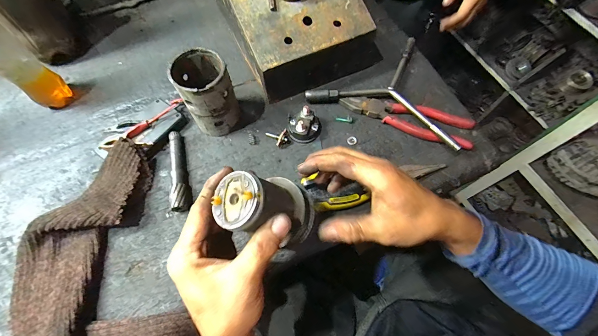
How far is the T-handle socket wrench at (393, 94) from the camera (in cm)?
44.0
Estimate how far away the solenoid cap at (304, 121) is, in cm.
40.3
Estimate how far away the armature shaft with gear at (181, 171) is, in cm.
38.6
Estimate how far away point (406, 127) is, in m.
0.407
